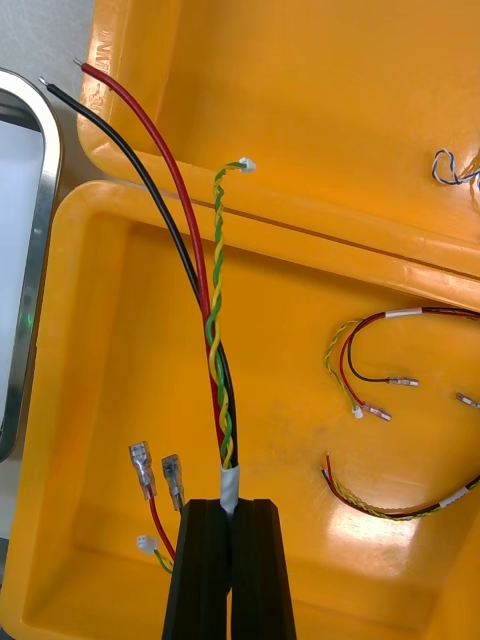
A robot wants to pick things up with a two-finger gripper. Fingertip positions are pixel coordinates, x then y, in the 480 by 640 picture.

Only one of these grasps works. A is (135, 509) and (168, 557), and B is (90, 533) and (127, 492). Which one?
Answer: A

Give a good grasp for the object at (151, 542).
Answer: [[123, 508], [183, 556]]

